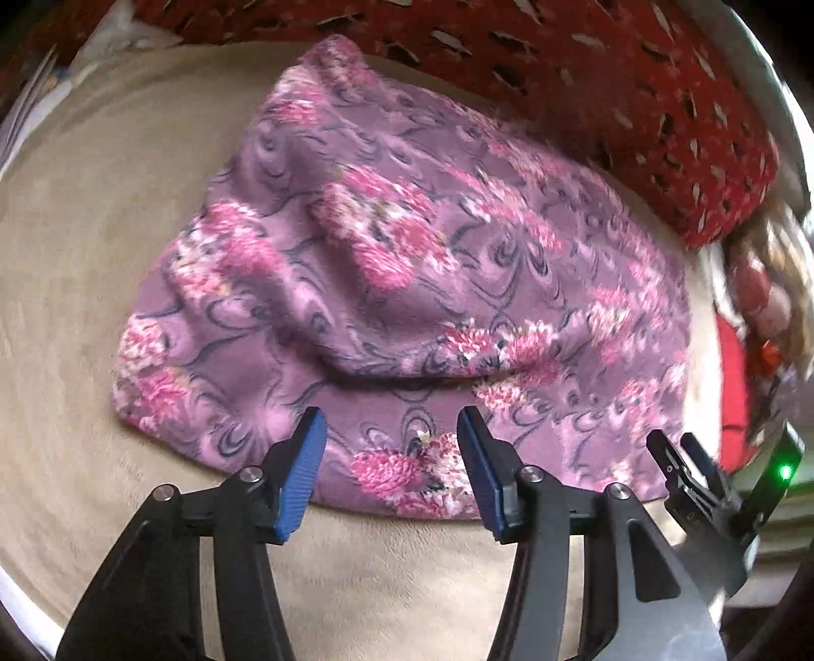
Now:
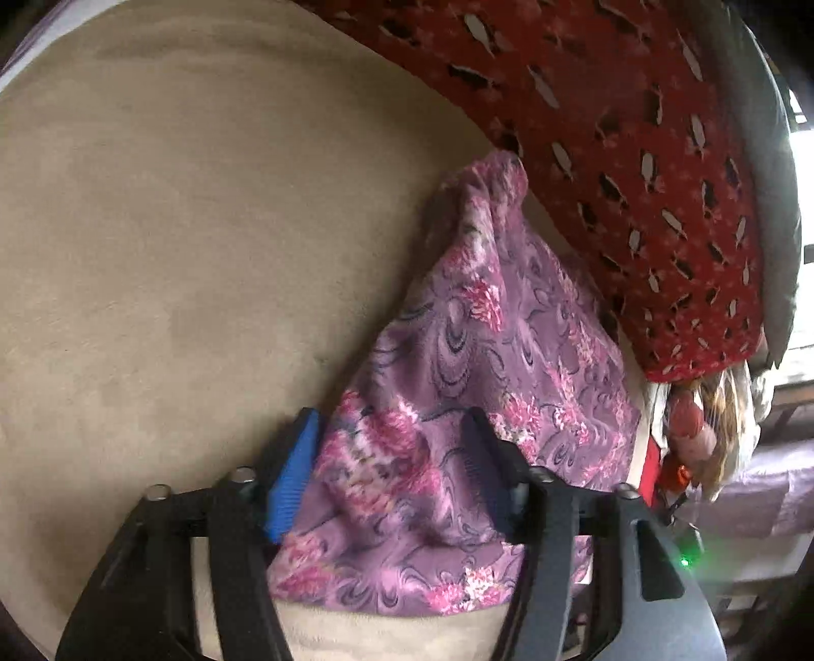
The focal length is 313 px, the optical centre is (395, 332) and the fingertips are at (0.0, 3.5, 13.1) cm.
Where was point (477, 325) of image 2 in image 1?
[287, 126]
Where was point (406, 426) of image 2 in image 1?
[229, 210]
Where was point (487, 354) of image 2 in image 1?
[302, 140]
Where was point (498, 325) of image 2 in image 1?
[312, 120]
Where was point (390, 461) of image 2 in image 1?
[213, 239]
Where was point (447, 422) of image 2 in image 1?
[287, 212]
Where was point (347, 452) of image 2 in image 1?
[181, 243]
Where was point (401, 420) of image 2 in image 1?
[223, 206]
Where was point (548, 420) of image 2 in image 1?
[452, 208]
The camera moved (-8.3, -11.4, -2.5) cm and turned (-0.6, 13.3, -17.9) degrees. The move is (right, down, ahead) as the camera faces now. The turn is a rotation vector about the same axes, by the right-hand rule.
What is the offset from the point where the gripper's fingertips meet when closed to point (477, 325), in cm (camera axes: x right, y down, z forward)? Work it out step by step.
Same point in image 1: (287, 126)
Lens distortion: too large to triangulate
Estimated depth ≈ 14.0 cm
Right of the camera = (x - centre x) · depth / focal length = (477 - 395) · 14.0 / 313 = 3.7 cm
Down from the camera = (y - centre y) · depth / focal length = (325 - 332) · 14.0 / 313 = -0.3 cm
Offset = (right, down, depth) - fingertips = (3.7, -0.3, 14.0) - (0.0, 3.5, 13.1) = (3.7, -3.8, 0.9) cm
If I closed now, would that point be between the fingertips? no
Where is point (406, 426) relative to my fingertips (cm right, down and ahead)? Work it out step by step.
Same point in image 1: (229, 210)
Lens distortion: too large to triangulate
Estimated depth ≈ 11.7 cm
Right of the camera ≈ 0.4 cm
Down from the camera ≈ 3.7 cm
Offset = (right, down, depth) - fingertips = (0.4, 3.7, 11.7) - (0.0, 3.5, 13.1) = (0.4, 0.2, -1.4) cm
If I closed now, would that point be between the fingertips? yes
